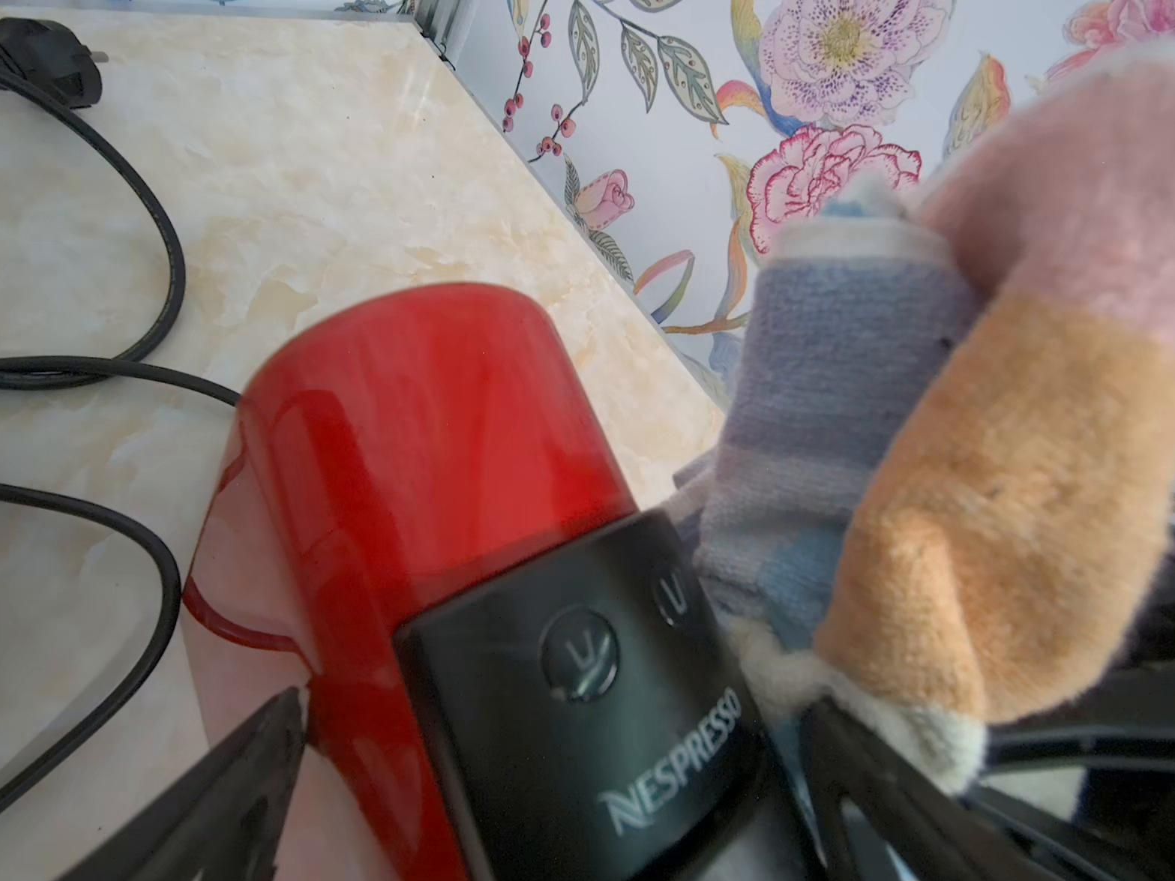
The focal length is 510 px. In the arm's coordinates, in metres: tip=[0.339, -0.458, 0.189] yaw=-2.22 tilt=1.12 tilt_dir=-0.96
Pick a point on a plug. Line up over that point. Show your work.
Plug: at (38, 51)
Where the gripper would land: (346, 755)
Offset right in the image: about -0.213 m
Offset up in the image: about 0.279 m
Image right, in the arm's axes = (cos(yaw), sin(yaw)) = (cos(-2.22), sin(-2.22)) = (-0.605, -0.797)
Image up, in the arm's axes = (-sin(yaw), cos(yaw)) = (0.797, -0.605)
Move = offset right * image right + offset up * image up = -0.213 * (-0.605, -0.797) + 0.279 * (0.797, -0.605) = (0.351, 0.001) m
Target = tip + move = (0.339, -0.458) + (0.351, 0.001) = (0.690, -0.457) m
Distance to move = sqrt(0.351^2 + 0.001^2) = 0.351 m
Lined up already (within 0.02 m)? 0.351 >= 0.02, so no
